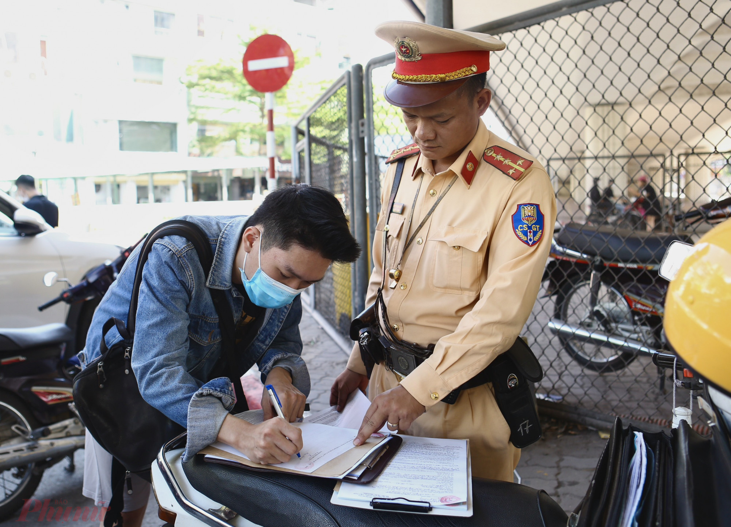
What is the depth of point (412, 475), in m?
1.007
